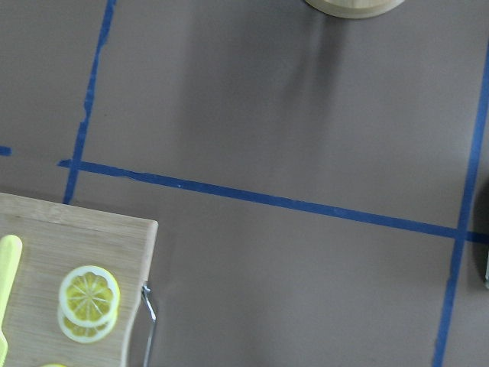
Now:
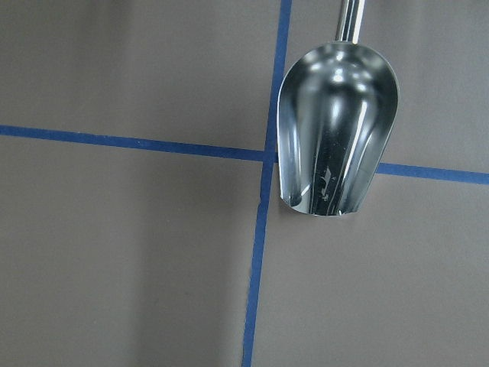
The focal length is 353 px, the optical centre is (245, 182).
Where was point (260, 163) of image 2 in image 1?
[452, 239]
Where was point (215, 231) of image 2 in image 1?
[405, 301]
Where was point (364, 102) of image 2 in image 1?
out of view
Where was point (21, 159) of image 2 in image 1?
[216, 216]
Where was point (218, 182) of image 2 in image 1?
[410, 255]
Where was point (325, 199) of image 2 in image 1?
out of view
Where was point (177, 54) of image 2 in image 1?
[378, 131]
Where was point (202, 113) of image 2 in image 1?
[399, 188]
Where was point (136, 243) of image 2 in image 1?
[325, 307]
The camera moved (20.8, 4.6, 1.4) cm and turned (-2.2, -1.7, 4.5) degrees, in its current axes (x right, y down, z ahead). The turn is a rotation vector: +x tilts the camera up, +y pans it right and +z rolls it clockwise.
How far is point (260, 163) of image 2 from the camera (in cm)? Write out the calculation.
In image 1: (452, 239)
Lens distortion: small
Corrected for the turn = (452, 239) rotated by (2.2, 1.7, -4.5) degrees = (469, 209)
Parallax in x = 469 - 260 = 209 px
Pixels from centre = 469 - 245 = 224 px
Depth = (focal length · move right - pixels from centre · move ahead) / parallax = (353 · 20.8 - 224 · 1.4) / 209 = (7342.4 - 313.6) / 209 = 7028.8 / 209 = 33.6 cm
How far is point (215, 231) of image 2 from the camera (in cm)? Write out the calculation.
In image 1: (405, 301)
Lens distortion: small
Corrected for the turn = (405, 301) rotated by (2.2, 1.7, -4.5) degrees = (424, 274)
Parallax in x = 424 - 215 = 209 px
Pixels from centre = 424 - 245 = 179 px
Depth = (focal length · move right - pixels from centre · move ahead) / parallax = (353 · 20.8 - 179 · 1.4) / 209 = (7342.4 - 250.6) / 209 = 7091.8 / 209 = 33.9 cm
